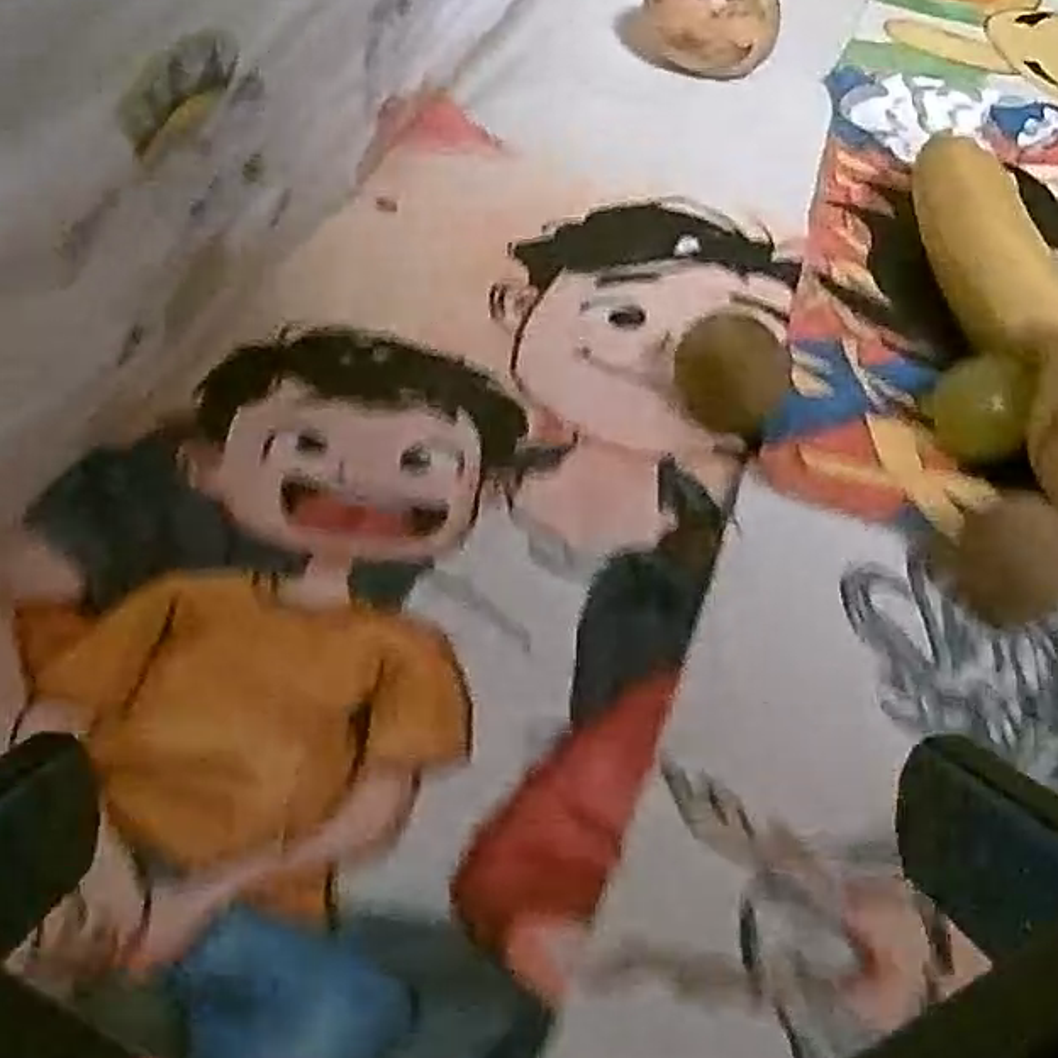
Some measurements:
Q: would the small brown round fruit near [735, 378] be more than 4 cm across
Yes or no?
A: no
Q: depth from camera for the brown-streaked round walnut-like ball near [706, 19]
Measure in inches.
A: about 17.4 in
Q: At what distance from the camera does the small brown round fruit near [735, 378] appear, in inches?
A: about 11.4 in
